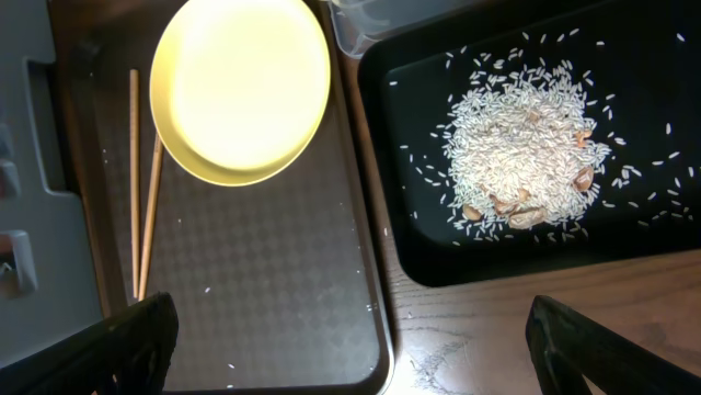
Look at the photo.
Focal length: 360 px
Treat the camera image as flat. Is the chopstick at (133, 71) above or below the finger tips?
In the camera image, the chopstick at (133, 71) is above the finger tips.
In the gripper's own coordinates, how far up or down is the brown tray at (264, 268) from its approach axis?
The TCP, moving up or down in the gripper frame to center on the brown tray at (264, 268), needs to go 13.2 centimeters down.
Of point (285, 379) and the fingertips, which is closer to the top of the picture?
The fingertips are closer to the top edge than point (285, 379).
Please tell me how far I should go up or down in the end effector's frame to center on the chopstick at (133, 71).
The up/down offset of the chopstick at (133, 71) from the tool axis, in the gripper's own frame, is 3.6 centimeters up.
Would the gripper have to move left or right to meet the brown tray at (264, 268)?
Left!
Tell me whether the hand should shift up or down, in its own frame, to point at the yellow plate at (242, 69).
Go up.
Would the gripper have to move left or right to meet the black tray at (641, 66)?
Right!
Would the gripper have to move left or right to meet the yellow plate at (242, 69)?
Left!
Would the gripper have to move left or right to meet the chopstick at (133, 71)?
Left!
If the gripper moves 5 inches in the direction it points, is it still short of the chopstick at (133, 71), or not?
Yes
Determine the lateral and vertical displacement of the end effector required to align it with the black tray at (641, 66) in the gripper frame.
You'd move 20.7 centimeters to the right and 5.1 centimeters up.
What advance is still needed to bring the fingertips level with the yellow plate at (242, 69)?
28.3 centimeters more.
